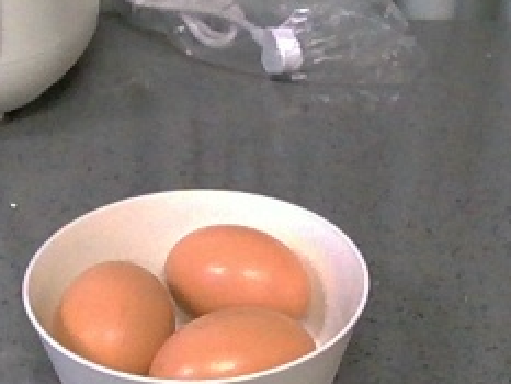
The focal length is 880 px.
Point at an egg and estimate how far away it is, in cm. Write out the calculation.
Location: (229, 343)
Endpoints: (158, 350), (309, 333)
Span in pixels = √((309 - 158)² + (350 - 333)²) = 152 px
True span ≈ 5.0 cm
Distance from the camera = focal length · true span / span in pixels = 880 · 5.0 / 152 = 28.9 cm
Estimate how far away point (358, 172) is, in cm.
47.9
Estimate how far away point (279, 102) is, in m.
0.568
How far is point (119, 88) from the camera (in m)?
0.585
